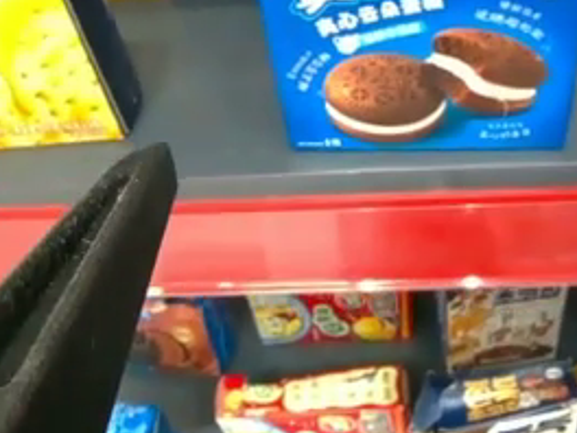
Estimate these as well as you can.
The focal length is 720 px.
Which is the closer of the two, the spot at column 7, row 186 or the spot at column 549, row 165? It looks like the spot at column 549, row 165 is nearer.
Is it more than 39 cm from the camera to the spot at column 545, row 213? no
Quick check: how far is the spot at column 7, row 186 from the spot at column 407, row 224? ~16.6 cm
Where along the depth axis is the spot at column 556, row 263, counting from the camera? Depth: 27.9 cm.
